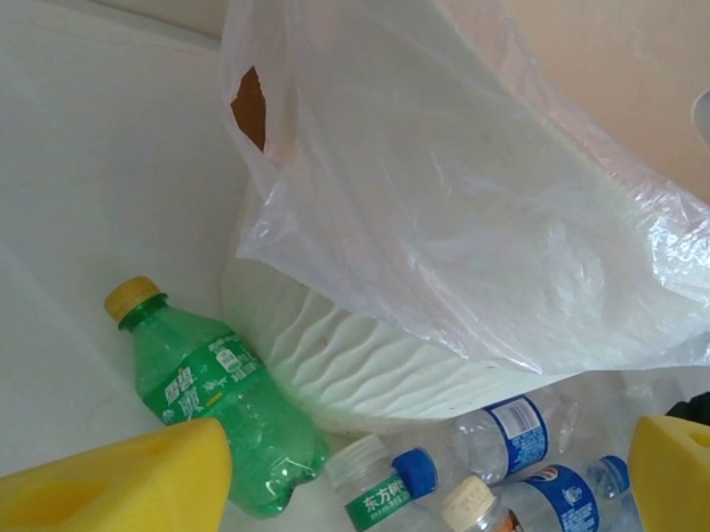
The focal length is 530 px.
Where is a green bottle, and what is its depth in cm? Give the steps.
Location: (219, 398)
Endpoints: (118, 288), (296, 485)
Span in the image = √((296 - 118)² + (485 - 288)²) = 266 px
Physical span ≈ 15.3 cm
Distance = focal length × physical span / span in the image = 530 × 15.3 / 266 = 30.5 cm
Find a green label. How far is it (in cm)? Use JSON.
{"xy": [382, 502], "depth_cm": 31.7}
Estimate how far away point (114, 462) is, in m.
0.075
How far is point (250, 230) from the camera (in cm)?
17.6
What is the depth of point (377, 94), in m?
0.144
